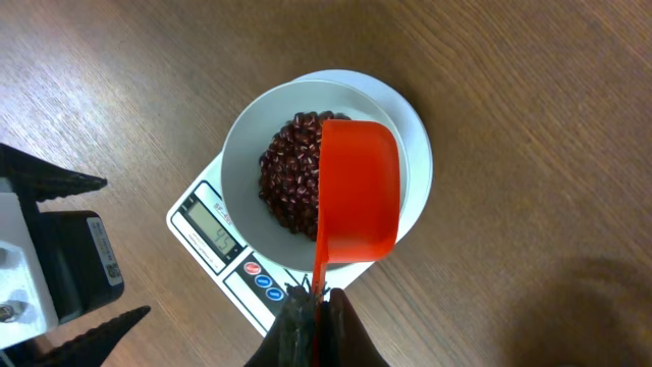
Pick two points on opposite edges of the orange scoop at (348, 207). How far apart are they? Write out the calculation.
True size ≈ 2.8 cm
Opposite edges: (318, 206), (399, 211)
Apparent size = √((399 - 318)² + (211 - 206)²) = 81 px
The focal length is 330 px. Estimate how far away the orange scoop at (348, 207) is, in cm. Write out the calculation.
Distance from the camera = focal length × true size / apparent size = 330 × 2.8 / 81 = 11.4 cm
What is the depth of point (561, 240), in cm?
26.2
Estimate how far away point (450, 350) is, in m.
0.278
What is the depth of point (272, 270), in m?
0.279
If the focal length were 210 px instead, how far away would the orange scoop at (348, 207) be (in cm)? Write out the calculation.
Distance from the camera = focal length × true size / apparent size = 210 × 2.8 / 81 = 7.3 cm
